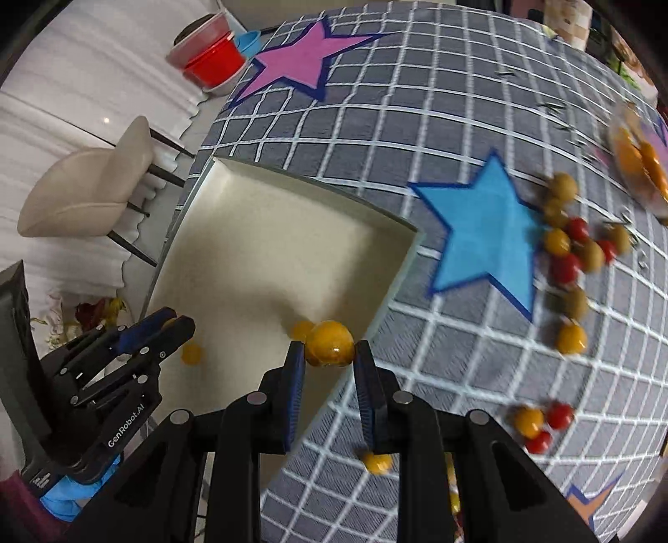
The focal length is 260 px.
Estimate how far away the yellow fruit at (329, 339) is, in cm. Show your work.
Real size ≈ 2.2 cm
Edge pixels: (329, 320), (329, 366)
Size in the image = 366 - 320 = 46 px
Distance from the camera = focal length × real size / size in the image = 260 × 2.2 / 46 = 12.4 cm
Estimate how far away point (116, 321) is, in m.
1.11
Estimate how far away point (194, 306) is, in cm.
23.9
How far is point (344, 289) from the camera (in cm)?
18.9
